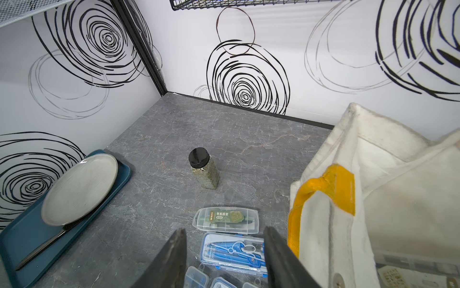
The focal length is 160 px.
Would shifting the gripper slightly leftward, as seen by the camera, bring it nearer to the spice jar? yes
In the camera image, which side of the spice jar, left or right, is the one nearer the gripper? right
